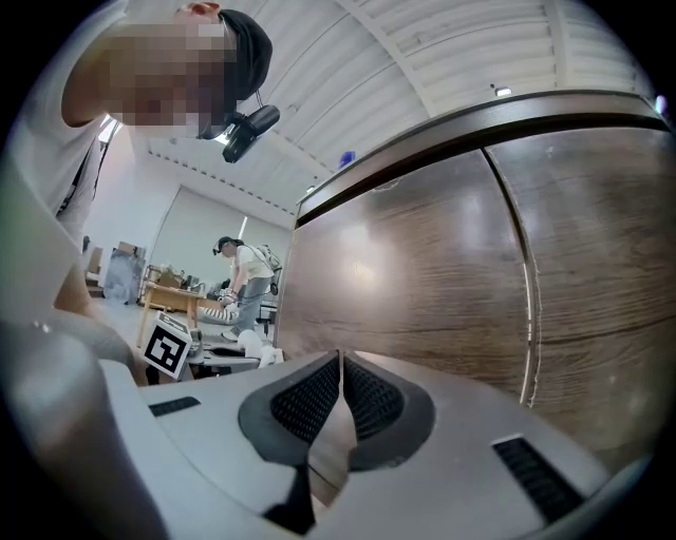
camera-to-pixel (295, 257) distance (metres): 0.33
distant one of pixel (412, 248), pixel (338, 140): pixel (338, 140)
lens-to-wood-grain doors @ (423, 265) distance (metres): 0.15
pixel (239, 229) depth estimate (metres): 3.61
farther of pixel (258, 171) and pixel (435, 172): pixel (258, 171)
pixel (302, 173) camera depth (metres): 2.84
